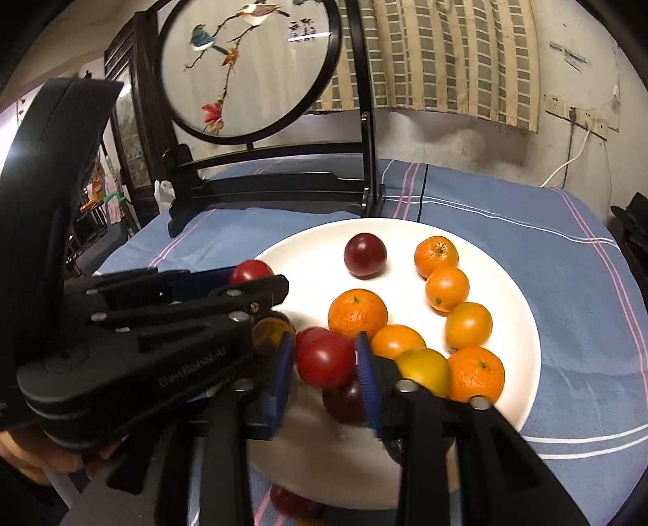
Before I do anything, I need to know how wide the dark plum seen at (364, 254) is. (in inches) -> 1.6 inches
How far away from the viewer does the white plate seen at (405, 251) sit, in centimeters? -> 24.7 centimeters
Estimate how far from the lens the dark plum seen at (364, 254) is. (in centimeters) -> 21.9 centimeters
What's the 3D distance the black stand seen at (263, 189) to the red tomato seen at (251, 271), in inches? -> 9.8 inches
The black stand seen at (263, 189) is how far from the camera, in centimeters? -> 35.3 centimeters
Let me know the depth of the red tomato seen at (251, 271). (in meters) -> 0.145 meters
